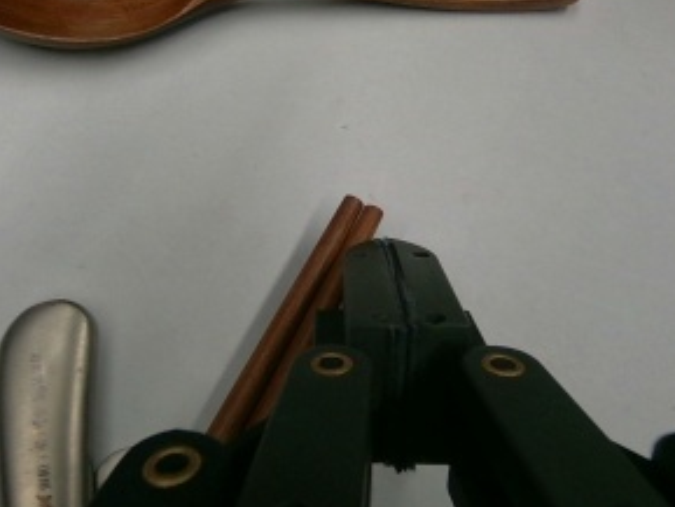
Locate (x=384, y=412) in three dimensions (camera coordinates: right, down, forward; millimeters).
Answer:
(6, 19, 62)

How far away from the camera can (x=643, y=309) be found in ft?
0.408

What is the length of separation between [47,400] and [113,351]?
1.5cm

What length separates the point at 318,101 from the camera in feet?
0.448

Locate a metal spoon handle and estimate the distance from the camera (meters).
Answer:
[45,400], 0.096 meters

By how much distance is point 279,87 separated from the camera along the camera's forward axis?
0.449 feet

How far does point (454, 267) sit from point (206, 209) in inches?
2.40

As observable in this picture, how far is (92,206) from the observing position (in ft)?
0.387

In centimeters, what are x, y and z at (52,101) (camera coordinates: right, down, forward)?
(-7.2, -3.8, 12.7)

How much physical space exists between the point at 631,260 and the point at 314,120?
3.54 inches

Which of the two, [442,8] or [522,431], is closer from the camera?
[522,431]

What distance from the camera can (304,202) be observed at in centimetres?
12.5

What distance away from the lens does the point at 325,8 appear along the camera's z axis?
15.0 cm

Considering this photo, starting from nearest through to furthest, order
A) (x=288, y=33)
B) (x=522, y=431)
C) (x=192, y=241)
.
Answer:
(x=522, y=431), (x=192, y=241), (x=288, y=33)

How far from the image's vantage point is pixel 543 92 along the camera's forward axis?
0.483 feet

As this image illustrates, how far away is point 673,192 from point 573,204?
0.032 meters

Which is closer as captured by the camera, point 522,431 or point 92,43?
point 522,431

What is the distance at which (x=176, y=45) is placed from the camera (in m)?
0.138
